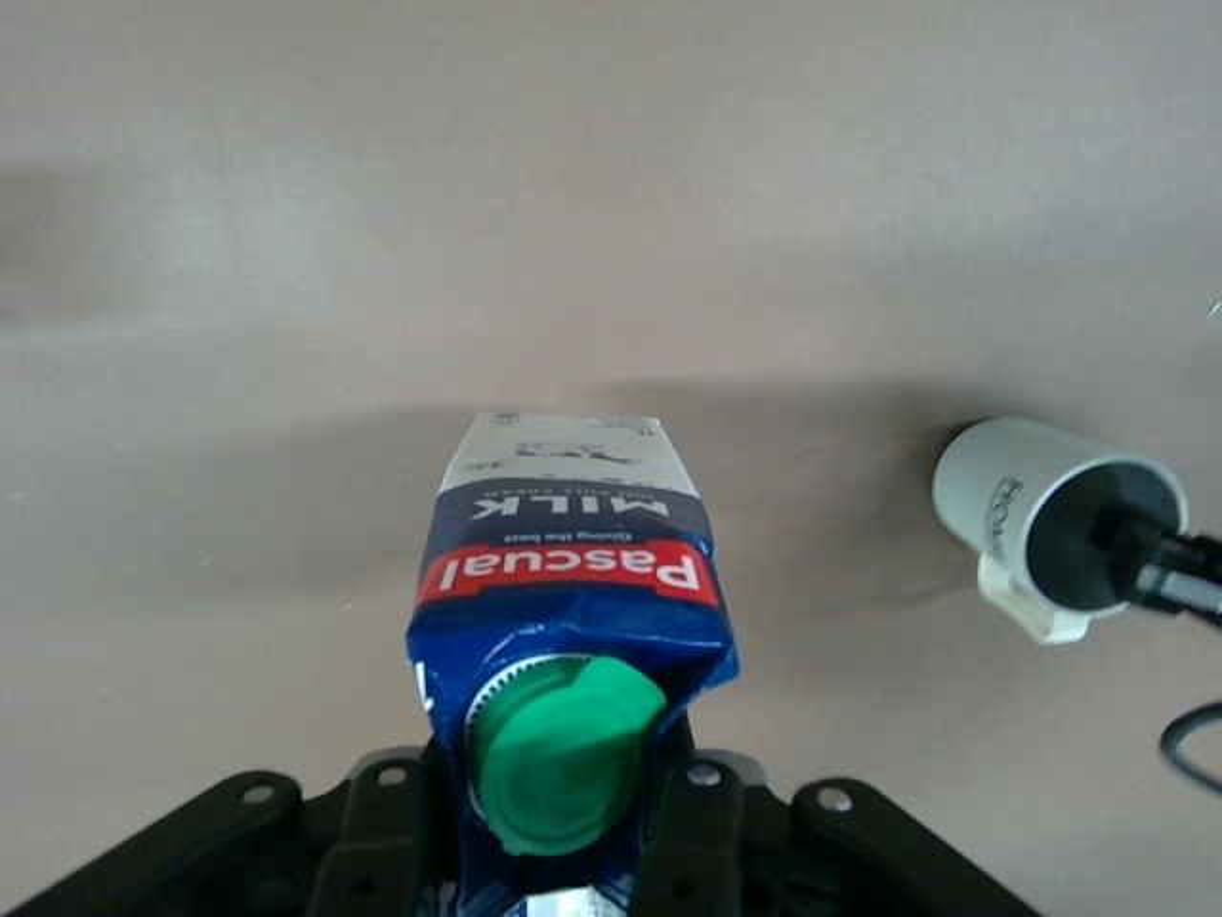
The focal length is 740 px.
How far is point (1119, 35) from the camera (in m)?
0.377
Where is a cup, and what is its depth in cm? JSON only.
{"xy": [1024, 488], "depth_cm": 35.5}
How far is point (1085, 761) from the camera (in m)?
0.503
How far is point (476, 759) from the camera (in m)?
0.120
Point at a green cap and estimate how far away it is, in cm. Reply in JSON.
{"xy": [562, 734], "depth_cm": 11.9}
